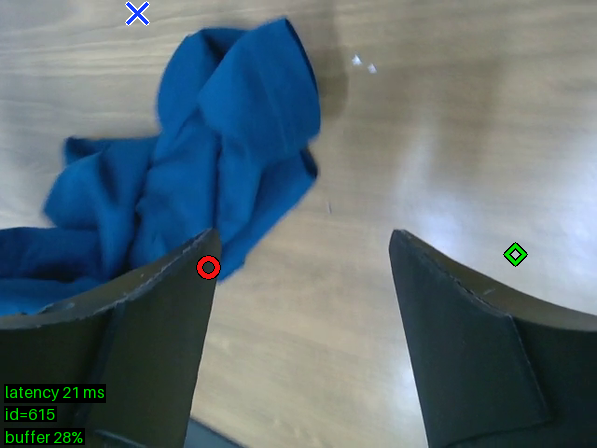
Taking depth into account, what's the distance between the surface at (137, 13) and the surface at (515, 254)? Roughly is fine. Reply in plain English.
The segment joining the surface at (137, 13) and the surface at (515, 254) has a length of 33 centimetres.
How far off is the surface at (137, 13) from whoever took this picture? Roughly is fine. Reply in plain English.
From where the picture was taken, the surface at (137, 13) is about 30 centimetres away.
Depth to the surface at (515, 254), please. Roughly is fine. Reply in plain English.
The surface at (515, 254) appears at a camera distance of 21 centimetres.
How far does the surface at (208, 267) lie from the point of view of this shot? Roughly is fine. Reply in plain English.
The photo places the surface at (208, 267) at a depth of 14 centimetres.
